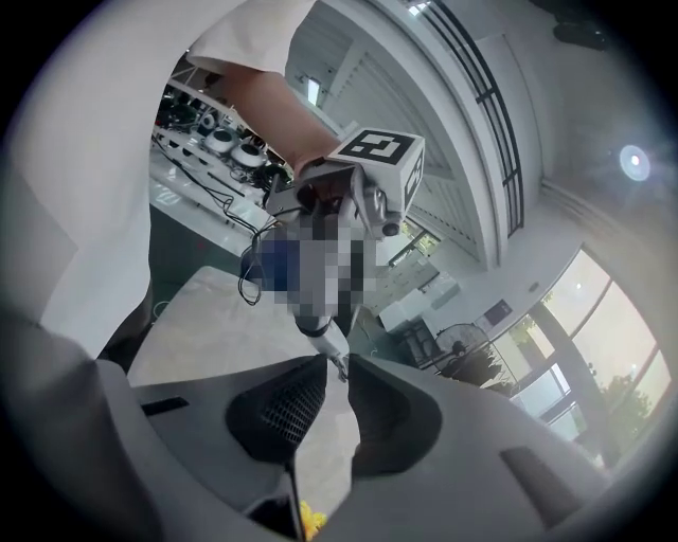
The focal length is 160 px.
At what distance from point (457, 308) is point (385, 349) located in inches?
66.40

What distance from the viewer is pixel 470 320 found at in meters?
2.436

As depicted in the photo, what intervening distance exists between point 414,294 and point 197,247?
357.3 centimetres

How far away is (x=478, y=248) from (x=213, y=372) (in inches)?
140.57

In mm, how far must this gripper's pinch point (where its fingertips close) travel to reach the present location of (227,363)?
416

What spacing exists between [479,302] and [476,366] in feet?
3.960

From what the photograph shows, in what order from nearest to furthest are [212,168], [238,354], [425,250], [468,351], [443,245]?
[238,354]
[212,168]
[468,351]
[443,245]
[425,250]

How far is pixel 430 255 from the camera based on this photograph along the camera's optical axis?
12.203 feet

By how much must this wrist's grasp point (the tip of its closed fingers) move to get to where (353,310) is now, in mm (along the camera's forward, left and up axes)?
(59, -23, 17)

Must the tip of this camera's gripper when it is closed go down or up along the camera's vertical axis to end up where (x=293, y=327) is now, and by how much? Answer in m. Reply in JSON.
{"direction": "down", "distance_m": 0.151}

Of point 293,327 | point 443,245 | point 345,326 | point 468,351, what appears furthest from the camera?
point 443,245

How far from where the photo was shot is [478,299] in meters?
2.480

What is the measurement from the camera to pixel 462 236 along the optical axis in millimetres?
3142

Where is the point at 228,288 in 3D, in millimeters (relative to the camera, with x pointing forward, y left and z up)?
(498, 389, -42)

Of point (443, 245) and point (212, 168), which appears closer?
point (212, 168)

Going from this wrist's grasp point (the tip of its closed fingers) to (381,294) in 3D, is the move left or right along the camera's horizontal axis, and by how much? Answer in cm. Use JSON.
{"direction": "right", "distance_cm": 106.1}

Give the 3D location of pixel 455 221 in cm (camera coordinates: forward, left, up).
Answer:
(305.9, -265.6, 125.1)

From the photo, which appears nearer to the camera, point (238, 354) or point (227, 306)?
point (238, 354)

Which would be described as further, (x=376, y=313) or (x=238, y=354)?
(x=376, y=313)

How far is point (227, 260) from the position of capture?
1495mm

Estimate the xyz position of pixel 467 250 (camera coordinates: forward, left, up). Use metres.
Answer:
(2.949, -2.867, 0.582)

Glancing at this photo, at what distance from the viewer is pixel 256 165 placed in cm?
120.2

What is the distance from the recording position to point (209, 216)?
5.820 ft

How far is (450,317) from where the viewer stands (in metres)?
2.755

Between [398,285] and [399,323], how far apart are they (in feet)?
3.000

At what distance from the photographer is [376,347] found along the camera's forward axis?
2.467 metres

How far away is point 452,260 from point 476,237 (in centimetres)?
115.5
